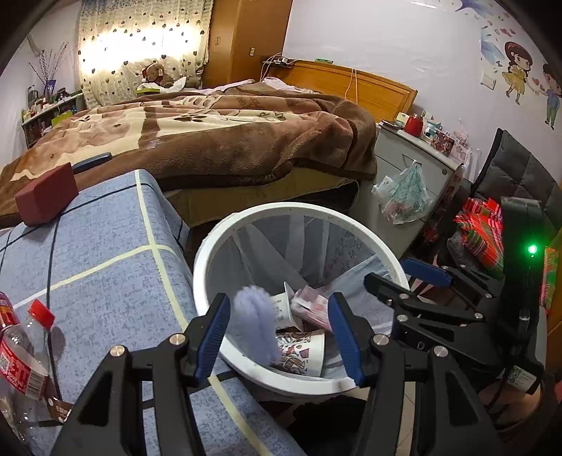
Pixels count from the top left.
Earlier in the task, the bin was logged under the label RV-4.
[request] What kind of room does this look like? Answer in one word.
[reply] Bedroom
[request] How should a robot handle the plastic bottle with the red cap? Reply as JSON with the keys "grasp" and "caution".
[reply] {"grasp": "hold it around the body with a gentle, steady grip", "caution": "avoid squeezing hard, since the thin plastic can crumple"}
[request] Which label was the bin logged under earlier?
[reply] RV-4
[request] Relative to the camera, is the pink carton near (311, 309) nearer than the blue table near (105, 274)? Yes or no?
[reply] no
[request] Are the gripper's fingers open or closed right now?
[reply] Open
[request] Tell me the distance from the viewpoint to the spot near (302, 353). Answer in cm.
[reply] 24.5
